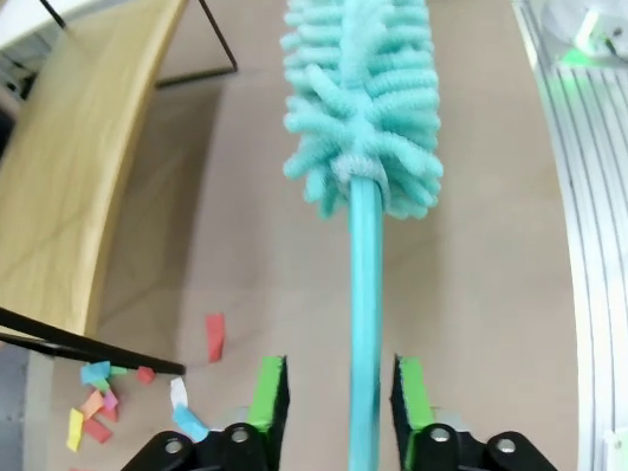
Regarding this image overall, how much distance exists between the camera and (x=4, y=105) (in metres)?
0.584

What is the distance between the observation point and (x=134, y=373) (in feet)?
1.421

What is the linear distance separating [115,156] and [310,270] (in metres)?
0.218

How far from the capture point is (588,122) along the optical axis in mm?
575

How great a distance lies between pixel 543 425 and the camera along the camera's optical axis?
1.070 feet

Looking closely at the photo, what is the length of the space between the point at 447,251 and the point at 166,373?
0.306 m

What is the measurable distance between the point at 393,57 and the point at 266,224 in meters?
0.320

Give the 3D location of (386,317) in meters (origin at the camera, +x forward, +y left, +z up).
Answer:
(0.399, -0.068, -0.078)

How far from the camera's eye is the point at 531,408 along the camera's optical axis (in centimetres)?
33.5

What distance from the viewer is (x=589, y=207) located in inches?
20.75

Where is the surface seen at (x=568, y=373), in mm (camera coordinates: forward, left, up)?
(339, -238, -127)

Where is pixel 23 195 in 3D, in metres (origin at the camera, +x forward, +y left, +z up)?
(0.355, 0.286, 0.043)

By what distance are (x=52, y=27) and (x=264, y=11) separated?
728 millimetres

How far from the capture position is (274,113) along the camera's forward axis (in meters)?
0.522

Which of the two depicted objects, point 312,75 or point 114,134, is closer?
point 312,75

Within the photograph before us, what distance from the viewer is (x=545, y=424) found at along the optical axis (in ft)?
1.070

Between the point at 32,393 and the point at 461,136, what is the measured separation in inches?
73.30

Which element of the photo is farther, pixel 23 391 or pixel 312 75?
pixel 23 391

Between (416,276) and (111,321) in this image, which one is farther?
(111,321)

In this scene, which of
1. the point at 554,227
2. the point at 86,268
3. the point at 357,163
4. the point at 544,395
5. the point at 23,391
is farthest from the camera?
the point at 23,391

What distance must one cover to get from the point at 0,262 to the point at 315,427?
0.340m

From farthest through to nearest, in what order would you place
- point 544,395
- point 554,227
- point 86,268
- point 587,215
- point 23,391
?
point 23,391 → point 587,215 → point 554,227 → point 544,395 → point 86,268

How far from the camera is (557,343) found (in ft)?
1.152
